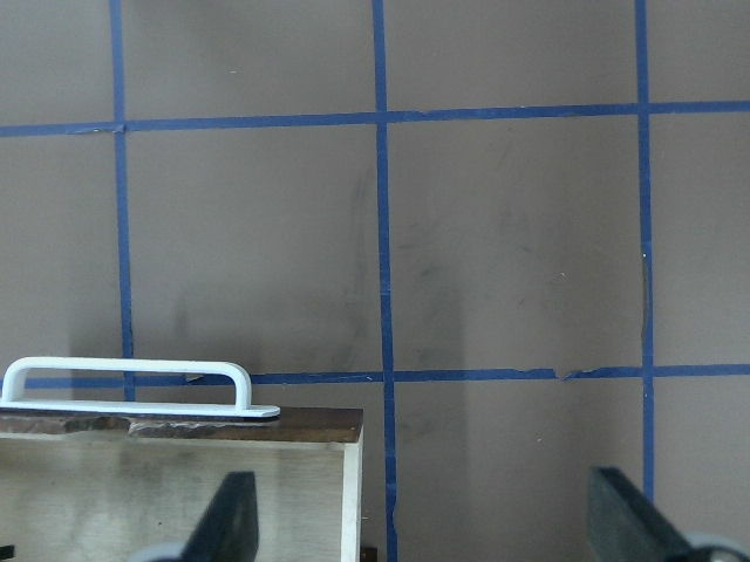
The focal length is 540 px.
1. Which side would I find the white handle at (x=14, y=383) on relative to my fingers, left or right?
left
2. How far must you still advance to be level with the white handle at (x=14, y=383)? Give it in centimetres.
19.3 cm
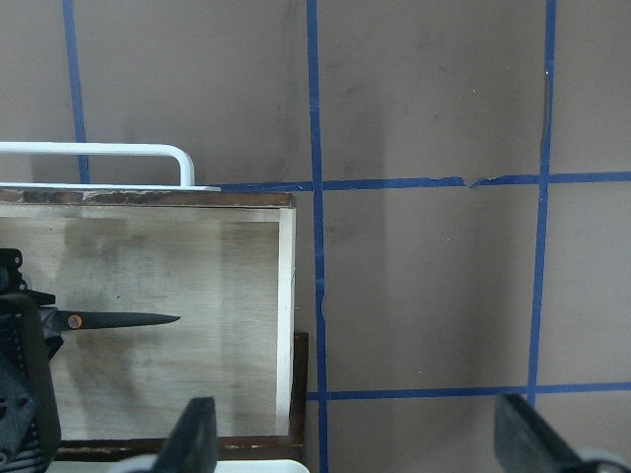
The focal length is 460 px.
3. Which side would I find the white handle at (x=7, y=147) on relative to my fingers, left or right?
left
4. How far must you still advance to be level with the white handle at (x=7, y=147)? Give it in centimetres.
18.1 cm
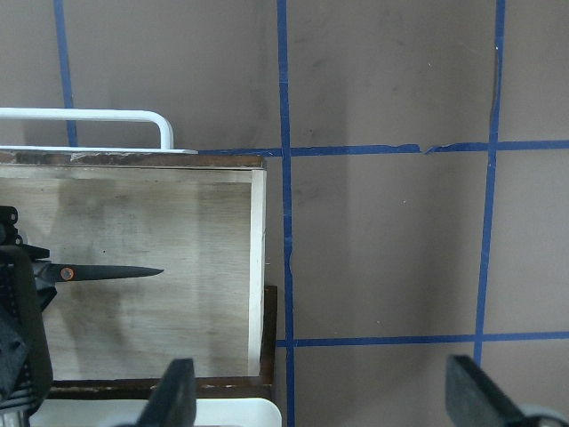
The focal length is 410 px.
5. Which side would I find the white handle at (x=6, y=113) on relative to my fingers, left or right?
left
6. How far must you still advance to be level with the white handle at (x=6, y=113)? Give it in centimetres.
16.9 cm
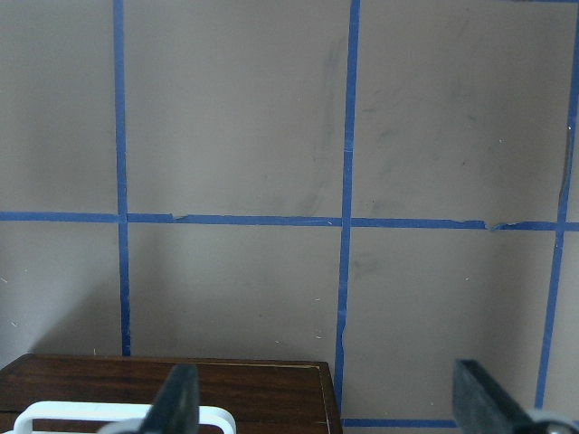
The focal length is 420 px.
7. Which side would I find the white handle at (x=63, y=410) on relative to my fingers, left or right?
left
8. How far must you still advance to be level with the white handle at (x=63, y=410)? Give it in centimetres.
14.7 cm
